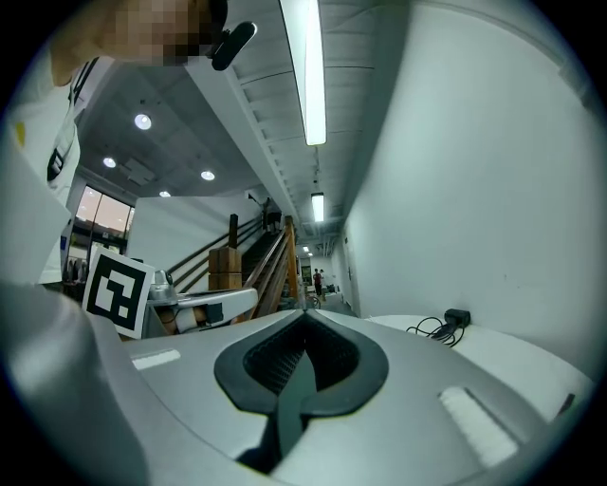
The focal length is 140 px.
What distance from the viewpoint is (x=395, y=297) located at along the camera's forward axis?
3.985 feet

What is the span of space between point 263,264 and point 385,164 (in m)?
1.50

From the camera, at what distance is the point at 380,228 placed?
1.44 m

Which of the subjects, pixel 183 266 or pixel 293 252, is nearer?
pixel 183 266

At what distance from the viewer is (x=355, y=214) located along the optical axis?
2.43m

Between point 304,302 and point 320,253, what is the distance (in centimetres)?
209.0

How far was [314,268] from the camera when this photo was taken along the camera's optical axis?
5.18m

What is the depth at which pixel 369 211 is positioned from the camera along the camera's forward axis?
171.1 cm

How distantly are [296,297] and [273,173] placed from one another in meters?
2.23

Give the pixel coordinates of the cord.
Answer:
(435,330)

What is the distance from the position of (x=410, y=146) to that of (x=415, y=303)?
1.09m

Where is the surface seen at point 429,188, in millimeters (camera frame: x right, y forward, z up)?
(702, 639, 299)

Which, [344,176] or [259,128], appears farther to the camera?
[344,176]

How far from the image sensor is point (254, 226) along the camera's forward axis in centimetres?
465.9

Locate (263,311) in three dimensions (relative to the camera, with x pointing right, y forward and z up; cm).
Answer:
(-43.0, 131.7, -71.3)

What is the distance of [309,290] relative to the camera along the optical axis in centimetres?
496.8

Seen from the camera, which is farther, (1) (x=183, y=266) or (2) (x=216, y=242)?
(2) (x=216, y=242)

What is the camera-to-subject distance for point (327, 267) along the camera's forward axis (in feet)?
16.75
